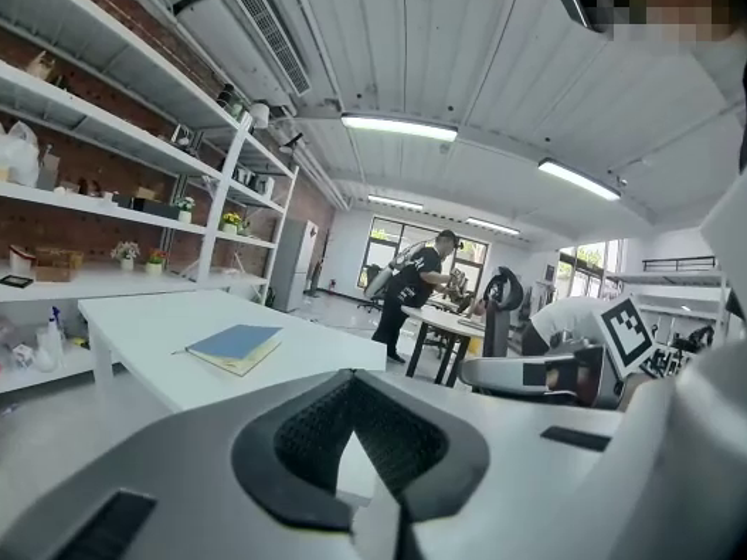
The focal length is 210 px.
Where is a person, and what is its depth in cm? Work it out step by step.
Location: (411, 284)
Edges: (391, 278), (427, 299)
Apparent size = sqrt((427 - 391)^2 + (299 - 278)^2) = 42 px
Real size: about 42.8 cm
Distance = focal length * real size / apparent size = 210 * 42.8 / 42 = 214.0 cm
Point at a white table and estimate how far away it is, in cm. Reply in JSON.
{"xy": [165, 369], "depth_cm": 29.7}
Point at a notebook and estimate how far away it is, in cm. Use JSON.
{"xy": [236, 346], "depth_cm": 45.4}
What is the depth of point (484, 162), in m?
2.591
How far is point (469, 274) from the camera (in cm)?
483.9
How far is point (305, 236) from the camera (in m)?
3.230
